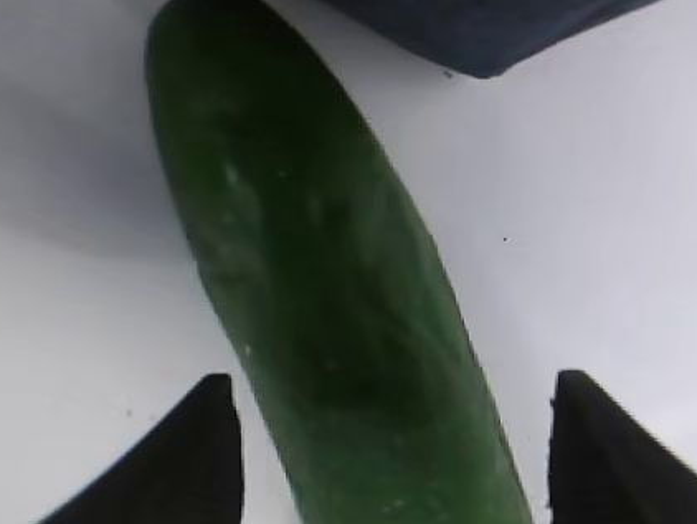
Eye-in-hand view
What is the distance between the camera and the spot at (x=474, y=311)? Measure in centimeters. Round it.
19 centimeters, roughly.
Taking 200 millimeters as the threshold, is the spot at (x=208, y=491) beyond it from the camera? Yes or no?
No
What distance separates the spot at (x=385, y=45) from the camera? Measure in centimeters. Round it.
Around 17 centimeters.
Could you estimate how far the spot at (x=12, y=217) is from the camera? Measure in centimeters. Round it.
Somewhere near 15 centimeters.
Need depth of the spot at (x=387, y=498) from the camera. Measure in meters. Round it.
The depth is 0.14 meters.
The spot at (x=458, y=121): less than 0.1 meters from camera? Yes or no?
No
